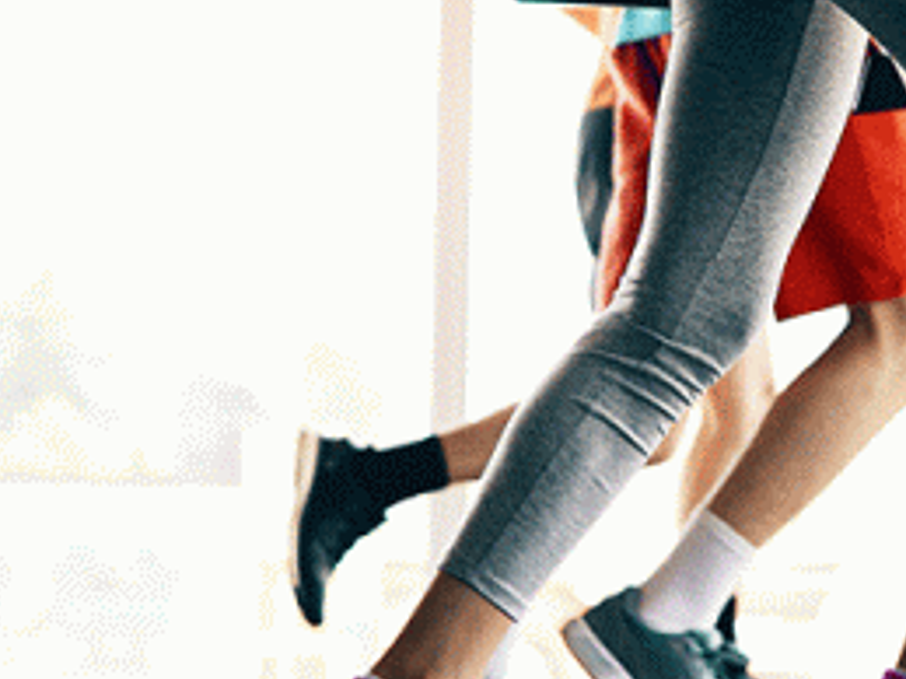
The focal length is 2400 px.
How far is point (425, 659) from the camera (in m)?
2.021
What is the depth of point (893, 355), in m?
3.043
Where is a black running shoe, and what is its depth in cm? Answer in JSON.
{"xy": [327, 516], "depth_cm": 285.2}
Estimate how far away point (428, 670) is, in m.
2.020
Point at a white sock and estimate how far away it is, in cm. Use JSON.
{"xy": [694, 579], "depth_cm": 270.0}
